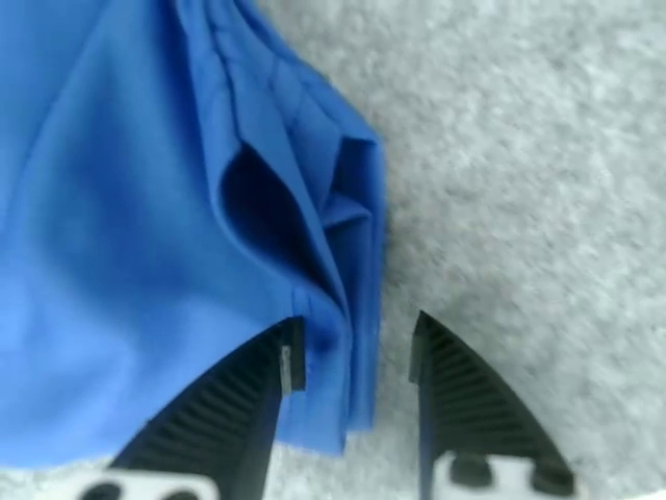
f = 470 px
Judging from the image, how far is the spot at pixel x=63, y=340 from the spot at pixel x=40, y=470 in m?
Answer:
0.059
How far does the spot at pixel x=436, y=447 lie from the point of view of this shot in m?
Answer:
0.082
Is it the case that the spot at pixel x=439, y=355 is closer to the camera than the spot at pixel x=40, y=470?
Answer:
yes
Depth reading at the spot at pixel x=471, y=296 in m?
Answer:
0.129
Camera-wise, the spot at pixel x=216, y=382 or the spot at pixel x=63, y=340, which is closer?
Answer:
spot at pixel x=216, y=382
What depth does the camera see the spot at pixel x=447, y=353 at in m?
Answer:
0.109
